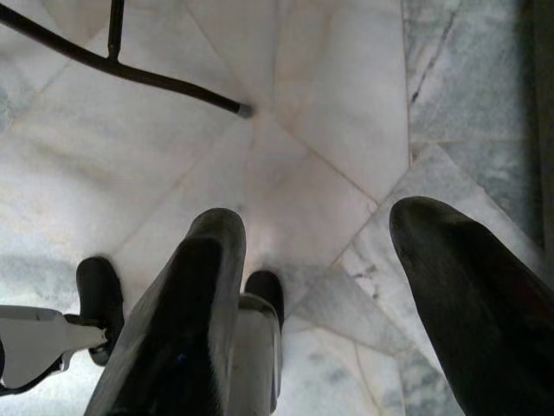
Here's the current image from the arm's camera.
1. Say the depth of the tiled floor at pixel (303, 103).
~65.8 centimeters.
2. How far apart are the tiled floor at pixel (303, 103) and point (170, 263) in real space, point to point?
~61.9 centimeters.
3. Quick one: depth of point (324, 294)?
~63.4 centimeters.
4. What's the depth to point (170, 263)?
~7.8 centimeters.
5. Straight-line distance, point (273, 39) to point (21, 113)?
~50.6 centimeters.
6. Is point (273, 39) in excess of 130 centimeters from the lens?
Nope.
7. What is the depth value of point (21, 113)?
~66.4 centimeters.
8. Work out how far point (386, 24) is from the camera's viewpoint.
~67.4 centimeters.
